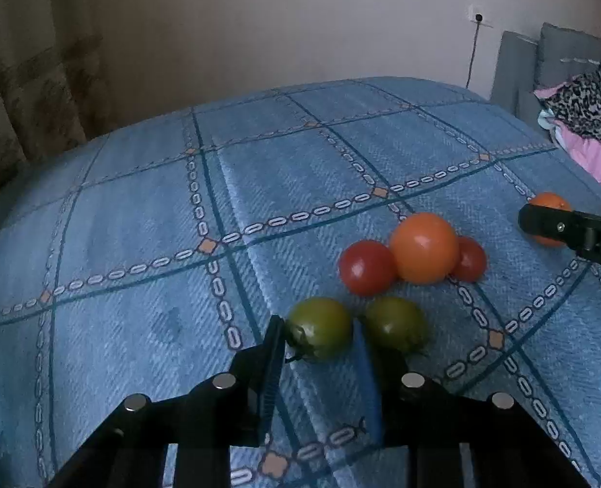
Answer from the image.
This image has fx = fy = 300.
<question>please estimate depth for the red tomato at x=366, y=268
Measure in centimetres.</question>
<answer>14.2 centimetres, roughly.</answer>
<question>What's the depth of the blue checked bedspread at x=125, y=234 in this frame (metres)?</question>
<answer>Roughly 0.188 metres.</answer>
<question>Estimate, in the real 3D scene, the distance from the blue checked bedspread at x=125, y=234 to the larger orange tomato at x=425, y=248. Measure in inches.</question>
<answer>About 7.6 inches.</answer>
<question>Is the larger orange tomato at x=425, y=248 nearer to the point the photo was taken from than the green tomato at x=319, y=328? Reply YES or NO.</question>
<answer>NO</answer>
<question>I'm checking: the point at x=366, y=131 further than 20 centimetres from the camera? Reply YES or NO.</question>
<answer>YES</answer>
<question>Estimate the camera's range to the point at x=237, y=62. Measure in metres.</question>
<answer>Somewhere near 0.879 metres.</answer>
